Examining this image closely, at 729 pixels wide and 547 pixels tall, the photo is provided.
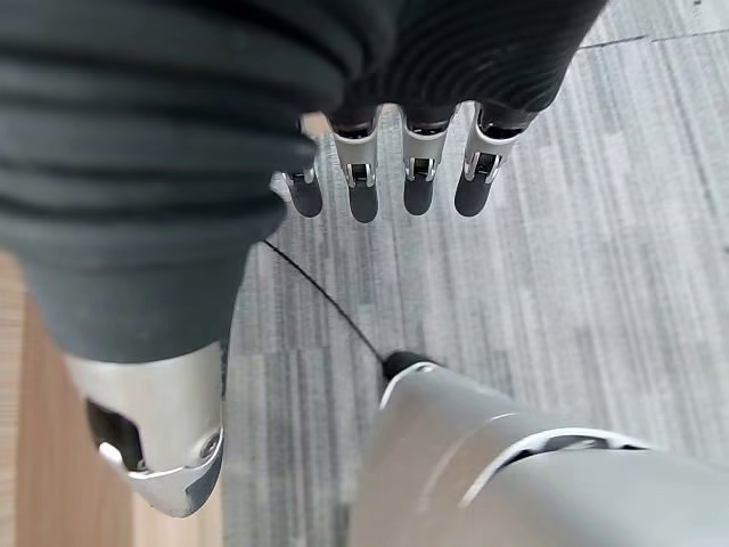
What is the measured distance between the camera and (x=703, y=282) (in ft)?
1.771

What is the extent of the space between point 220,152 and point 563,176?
0.688 meters

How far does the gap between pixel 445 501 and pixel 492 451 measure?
0.029 meters

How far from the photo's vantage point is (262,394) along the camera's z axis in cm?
61.0

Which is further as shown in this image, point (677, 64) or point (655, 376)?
point (677, 64)

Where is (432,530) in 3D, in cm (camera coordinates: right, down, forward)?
(3.6, 9.9, 14.9)

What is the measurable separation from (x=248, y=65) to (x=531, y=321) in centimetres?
61.0

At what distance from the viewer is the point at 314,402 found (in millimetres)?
595

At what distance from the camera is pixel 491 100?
8.6 centimetres

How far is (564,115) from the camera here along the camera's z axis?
0.616 metres

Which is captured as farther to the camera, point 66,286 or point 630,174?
point 630,174

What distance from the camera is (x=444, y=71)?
0.236 ft

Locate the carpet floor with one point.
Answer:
(592,229)

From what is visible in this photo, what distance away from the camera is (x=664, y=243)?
0.557 metres

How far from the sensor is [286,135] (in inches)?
2.40

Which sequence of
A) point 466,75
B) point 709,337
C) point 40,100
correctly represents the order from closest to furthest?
point 40,100 → point 466,75 → point 709,337

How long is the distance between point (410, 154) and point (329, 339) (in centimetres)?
48.2

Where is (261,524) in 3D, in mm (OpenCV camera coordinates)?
(-133, 371, 571)
